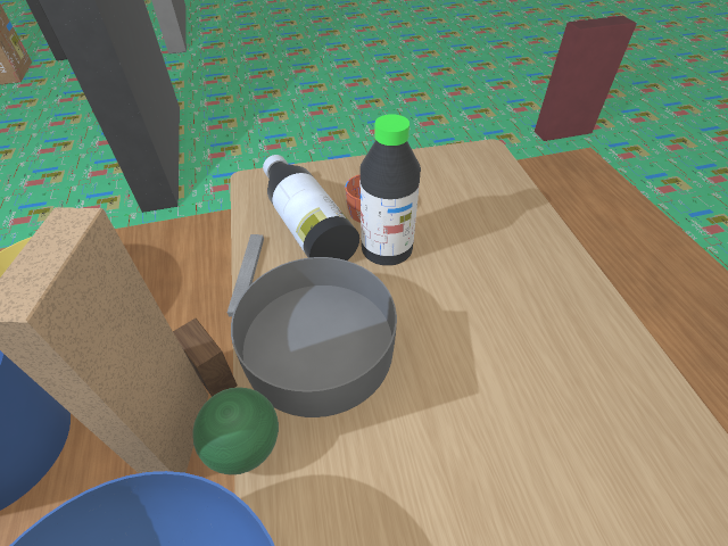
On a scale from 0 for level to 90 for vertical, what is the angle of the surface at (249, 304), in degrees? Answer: 89 degrees.
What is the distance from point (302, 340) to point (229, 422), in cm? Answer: 11.7 centimetres.
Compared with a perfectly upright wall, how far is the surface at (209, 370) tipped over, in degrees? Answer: 0 degrees.
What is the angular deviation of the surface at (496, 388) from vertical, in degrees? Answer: 90 degrees.
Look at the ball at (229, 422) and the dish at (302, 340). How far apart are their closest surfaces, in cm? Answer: 0.5 centimetres.
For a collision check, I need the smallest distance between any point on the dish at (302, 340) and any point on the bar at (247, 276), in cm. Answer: 1.5 centimetres.
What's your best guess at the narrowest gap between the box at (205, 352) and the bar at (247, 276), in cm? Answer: 4.3 centimetres.
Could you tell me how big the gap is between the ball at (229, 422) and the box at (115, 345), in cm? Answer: 1.1 centimetres.
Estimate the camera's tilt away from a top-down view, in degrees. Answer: 42 degrees.
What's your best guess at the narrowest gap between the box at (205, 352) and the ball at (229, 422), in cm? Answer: 1.9 centimetres.
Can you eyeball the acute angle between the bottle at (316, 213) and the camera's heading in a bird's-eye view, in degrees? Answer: 29 degrees.
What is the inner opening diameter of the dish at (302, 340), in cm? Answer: 13.6 centimetres.
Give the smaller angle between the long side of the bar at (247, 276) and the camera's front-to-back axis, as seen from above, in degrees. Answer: 3 degrees.
